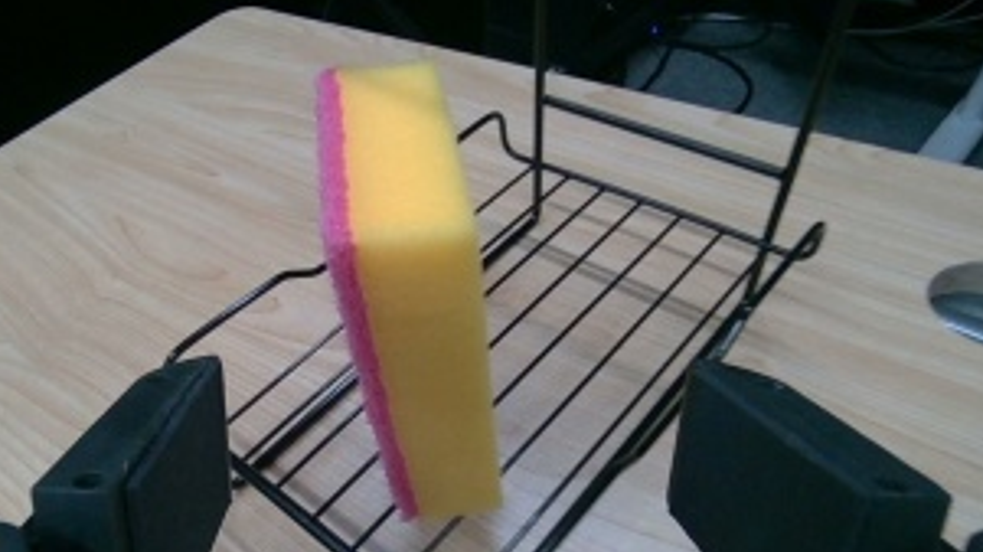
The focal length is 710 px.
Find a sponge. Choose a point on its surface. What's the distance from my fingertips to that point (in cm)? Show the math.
Where the fingertips would meet: pixel (450, 423), depth ≈ 11.2 cm
Sponge: pixel (393, 184), depth ≈ 13.9 cm
Forward = object depth − fingertip depth = 13.9 − 11.2 = 2.7 cm
Right of the fingertips ≈ -0.9 cm
Down from the fingertips ≈ -4.5 cm
Total distance = √(forward² + right² + down²) = √(2.7² + (-0.9)² + (-4.5)²) = 5.3 cm
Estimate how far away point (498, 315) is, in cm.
31.1
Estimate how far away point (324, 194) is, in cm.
14.2
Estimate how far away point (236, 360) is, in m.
0.32
